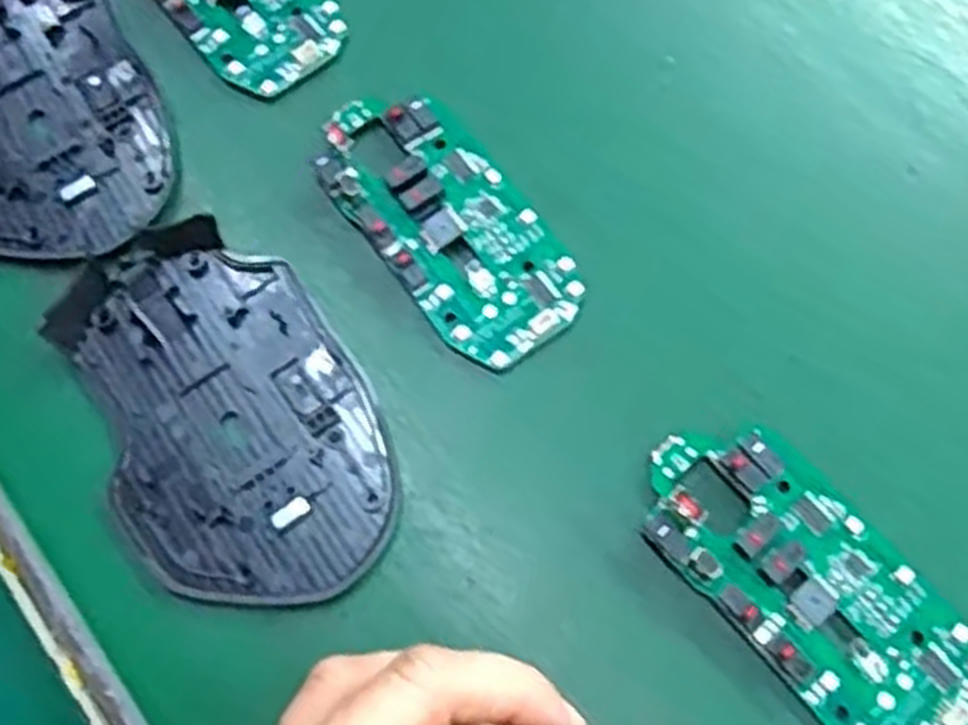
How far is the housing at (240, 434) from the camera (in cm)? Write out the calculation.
Edge pixels: (151, 228), (307, 605)
Physical size ≈ 11.6 cm
Size in the image = √((307 - 151)² + (605 - 228)²) = 408 px
Focal length ≈ 1000 px
Depth = focal length · physical size / size in the image = 1000 · 11.6 / 408 = 28.4 cm
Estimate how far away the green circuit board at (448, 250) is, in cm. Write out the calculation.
Edge pixels: (349, 101), (544, 345)
Physical size ≈ 9.3 cm
Size in the image = √((544 - 349)² + (345 - 101)²) = 312 px
Depth = focal length · physical size / size in the image = 1000 · 9.3 / 312 = 29.8 cm
